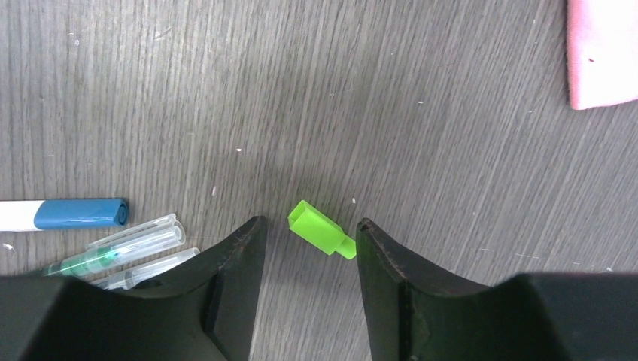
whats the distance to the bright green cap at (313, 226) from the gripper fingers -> 0.007 meters
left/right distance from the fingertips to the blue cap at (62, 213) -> left by 0.098 meters
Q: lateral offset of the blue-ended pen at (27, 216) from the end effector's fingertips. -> left by 0.111 meters
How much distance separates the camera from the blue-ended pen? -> 0.127 meters
